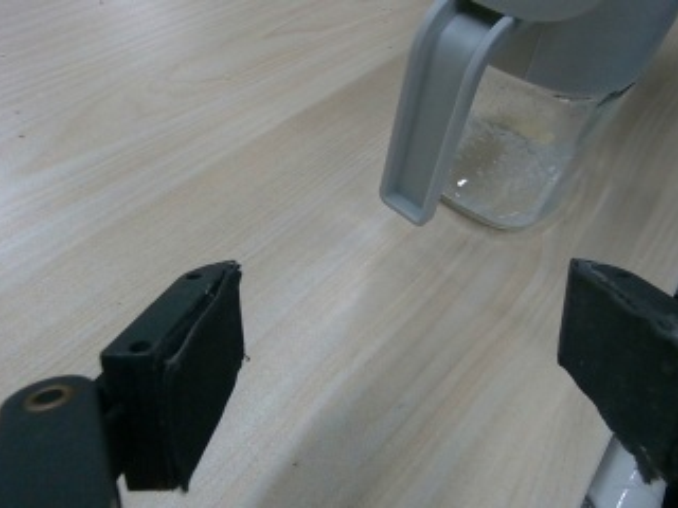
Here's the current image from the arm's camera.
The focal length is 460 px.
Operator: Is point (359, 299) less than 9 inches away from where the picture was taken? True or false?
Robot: True
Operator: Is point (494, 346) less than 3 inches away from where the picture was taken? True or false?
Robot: False
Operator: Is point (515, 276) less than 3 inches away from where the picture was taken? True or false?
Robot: False
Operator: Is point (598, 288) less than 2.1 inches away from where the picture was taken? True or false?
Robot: False
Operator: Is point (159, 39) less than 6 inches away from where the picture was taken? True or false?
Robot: False
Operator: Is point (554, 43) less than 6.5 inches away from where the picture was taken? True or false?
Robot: True
